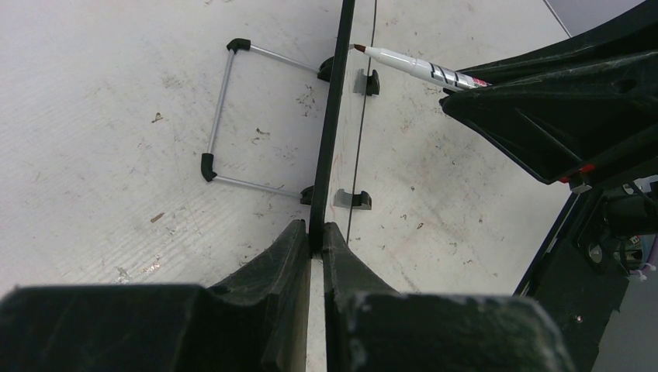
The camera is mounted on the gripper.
Suppose you drive the end effector forward by 20 cm. Would you still come up short of the marker?
a. Yes
b. No
b. No

Is the marker on the left or right of the gripper as seen in the photo?
a. left
b. right
b. right

